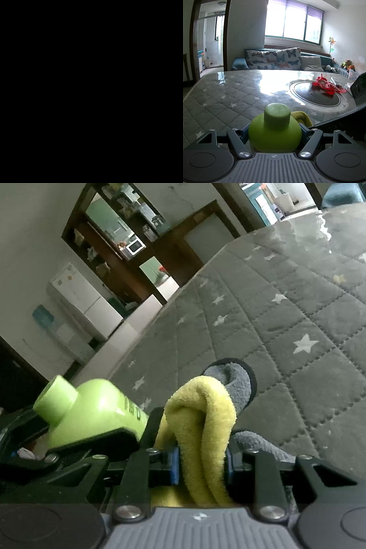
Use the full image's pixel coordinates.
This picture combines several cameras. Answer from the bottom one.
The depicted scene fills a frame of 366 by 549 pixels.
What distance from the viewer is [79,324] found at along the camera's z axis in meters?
3.90

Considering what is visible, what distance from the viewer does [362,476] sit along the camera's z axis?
0.09m

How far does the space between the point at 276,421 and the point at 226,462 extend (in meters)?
0.08

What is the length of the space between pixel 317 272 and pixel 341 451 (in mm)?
226

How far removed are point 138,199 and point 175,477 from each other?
3305 millimetres

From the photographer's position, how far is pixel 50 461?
0.10 m

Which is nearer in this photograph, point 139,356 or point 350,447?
point 350,447

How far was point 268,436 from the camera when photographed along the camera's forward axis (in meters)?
0.16

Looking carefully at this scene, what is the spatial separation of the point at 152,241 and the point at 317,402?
2132mm

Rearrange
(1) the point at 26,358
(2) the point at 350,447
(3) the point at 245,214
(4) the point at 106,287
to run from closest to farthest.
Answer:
(2) the point at 350,447 → (3) the point at 245,214 → (1) the point at 26,358 → (4) the point at 106,287

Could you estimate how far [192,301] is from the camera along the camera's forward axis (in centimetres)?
45.1

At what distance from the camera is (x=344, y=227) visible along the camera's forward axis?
0.951 ft

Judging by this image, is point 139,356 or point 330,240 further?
point 139,356

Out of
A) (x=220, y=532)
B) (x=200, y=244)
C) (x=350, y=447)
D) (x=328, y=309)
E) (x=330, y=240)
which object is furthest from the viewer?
(x=200, y=244)

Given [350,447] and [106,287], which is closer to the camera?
[350,447]

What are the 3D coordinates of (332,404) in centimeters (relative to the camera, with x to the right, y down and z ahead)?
(9.8, 2.5, 13.7)

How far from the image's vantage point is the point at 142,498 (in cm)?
6.0

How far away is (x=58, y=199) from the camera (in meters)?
2.80

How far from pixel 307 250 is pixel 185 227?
5.632ft

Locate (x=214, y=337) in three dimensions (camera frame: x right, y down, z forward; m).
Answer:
(0.039, -0.035, 0.299)

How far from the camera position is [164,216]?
2388mm

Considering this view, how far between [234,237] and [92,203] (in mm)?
2573

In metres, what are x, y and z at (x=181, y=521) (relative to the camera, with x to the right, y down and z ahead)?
(-0.001, 0.038, 0.051)
